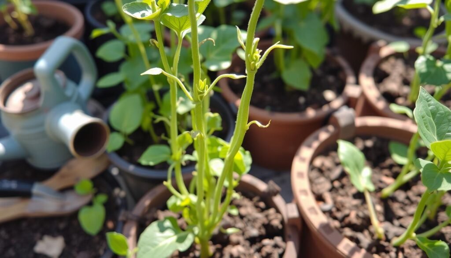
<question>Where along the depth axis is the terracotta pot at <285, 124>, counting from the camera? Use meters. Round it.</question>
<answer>1.09 meters.</answer>
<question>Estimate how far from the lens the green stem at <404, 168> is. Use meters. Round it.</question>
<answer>0.95 meters.</answer>
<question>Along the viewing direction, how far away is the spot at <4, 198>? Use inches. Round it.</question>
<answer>39 inches.</answer>
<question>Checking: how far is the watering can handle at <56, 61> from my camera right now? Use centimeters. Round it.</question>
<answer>99 centimeters.</answer>
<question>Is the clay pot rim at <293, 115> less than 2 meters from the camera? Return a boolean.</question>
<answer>True</answer>
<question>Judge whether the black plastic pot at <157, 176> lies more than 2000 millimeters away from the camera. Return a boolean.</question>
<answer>False</answer>
